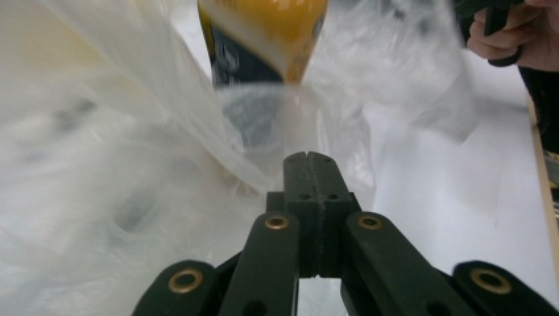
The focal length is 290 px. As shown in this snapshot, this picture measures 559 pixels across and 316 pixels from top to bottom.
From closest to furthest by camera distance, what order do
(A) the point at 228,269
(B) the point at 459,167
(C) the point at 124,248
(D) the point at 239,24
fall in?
(A) the point at 228,269 < (D) the point at 239,24 < (C) the point at 124,248 < (B) the point at 459,167

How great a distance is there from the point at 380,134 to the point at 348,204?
198mm

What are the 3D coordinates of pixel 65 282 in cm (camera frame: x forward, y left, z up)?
(15.4, 11.7, -6.8)

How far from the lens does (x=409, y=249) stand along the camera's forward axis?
60 mm

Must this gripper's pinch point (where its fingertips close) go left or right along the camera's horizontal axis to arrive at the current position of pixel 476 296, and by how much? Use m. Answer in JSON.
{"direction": "right", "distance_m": 0.026}

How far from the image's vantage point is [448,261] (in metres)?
0.184

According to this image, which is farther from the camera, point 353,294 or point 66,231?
point 66,231

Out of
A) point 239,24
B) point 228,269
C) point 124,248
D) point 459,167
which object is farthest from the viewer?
point 459,167

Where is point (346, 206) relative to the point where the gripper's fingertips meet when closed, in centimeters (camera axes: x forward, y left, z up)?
(-3.5, -0.9, -0.6)

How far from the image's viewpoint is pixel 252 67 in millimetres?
139

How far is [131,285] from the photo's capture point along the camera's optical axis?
158 mm

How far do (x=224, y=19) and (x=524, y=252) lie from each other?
24.0cm

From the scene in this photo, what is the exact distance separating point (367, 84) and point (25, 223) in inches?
12.31

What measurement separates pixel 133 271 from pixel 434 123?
28.3cm

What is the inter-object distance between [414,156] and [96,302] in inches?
9.72

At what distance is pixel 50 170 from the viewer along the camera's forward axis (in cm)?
20.5

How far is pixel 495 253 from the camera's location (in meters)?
0.192

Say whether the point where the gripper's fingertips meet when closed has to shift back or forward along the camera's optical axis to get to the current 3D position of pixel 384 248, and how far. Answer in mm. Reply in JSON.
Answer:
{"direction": "back", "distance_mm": 52}

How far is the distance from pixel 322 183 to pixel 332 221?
14mm

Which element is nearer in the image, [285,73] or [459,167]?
[285,73]

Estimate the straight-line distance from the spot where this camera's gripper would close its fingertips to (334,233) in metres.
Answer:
0.038

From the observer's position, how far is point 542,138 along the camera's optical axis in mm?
293

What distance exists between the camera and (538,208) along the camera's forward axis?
224 mm

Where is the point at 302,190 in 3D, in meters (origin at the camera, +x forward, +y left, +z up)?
(0.085, -0.007, -0.010)

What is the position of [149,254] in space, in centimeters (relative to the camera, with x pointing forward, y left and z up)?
(17.2, 7.8, -5.8)

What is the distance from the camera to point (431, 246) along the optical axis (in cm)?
18.9
